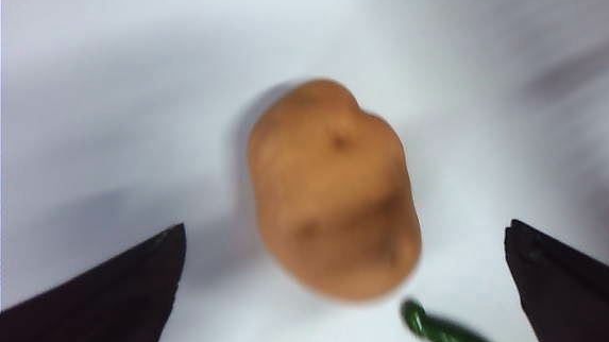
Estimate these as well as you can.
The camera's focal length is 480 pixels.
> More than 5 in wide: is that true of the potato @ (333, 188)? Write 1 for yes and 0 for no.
0
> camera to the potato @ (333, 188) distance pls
About 0.179 m.
